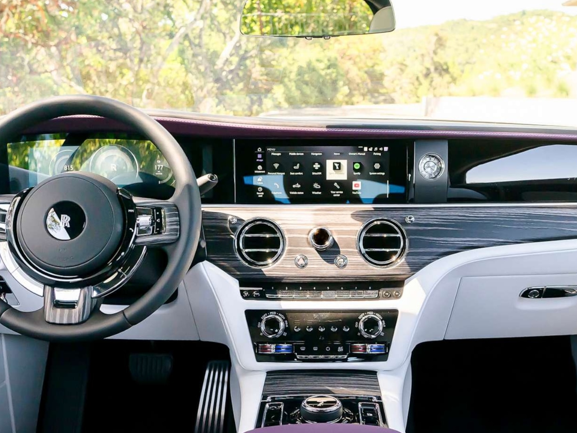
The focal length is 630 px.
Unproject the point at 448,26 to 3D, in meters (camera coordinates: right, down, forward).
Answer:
(1.00, -1.17, 3.97)

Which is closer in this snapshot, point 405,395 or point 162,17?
point 405,395

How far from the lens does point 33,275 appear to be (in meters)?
1.44

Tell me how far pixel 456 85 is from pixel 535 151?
86.4 inches

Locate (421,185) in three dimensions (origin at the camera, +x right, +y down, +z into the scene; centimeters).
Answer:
(42, -9, 195)

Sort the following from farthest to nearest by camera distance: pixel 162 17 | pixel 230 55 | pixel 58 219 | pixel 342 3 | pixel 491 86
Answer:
pixel 491 86 > pixel 162 17 > pixel 230 55 > pixel 342 3 > pixel 58 219

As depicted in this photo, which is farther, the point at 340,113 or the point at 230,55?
the point at 230,55

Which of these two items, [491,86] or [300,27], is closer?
[300,27]

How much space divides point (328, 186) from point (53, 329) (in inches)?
35.4

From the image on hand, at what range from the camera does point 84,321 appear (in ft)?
4.67

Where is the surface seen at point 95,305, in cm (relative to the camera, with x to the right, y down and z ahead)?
(-44, 20, 145)

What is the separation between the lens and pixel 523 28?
505 cm

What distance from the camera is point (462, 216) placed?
6.33 feet

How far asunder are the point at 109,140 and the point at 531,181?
1.31 m

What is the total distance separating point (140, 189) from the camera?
1.97 meters

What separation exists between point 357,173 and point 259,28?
20.7 inches

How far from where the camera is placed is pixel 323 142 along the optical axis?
6.35 ft

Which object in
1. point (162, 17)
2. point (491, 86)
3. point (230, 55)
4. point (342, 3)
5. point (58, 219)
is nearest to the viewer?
point (58, 219)

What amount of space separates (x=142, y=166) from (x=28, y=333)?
2.26ft

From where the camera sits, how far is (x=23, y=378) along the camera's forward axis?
2.36m

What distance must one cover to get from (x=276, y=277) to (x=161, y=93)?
5.32 ft

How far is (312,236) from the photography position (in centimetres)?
189

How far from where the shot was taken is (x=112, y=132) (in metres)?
1.95
